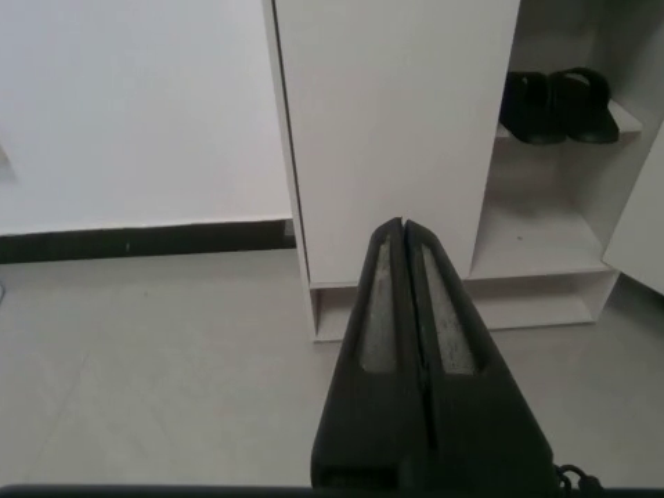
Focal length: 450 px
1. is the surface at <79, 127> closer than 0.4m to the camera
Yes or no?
no
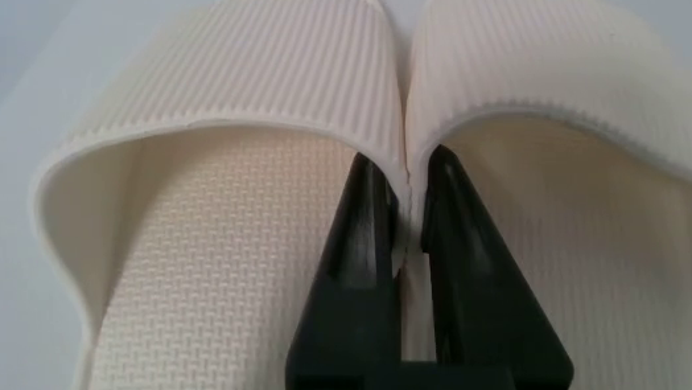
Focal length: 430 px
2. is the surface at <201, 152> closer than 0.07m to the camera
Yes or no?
no
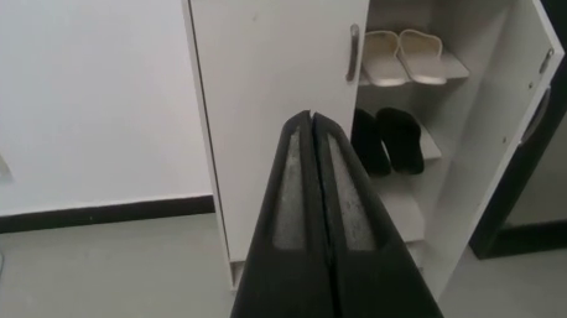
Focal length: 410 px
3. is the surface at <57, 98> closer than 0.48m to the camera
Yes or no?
no
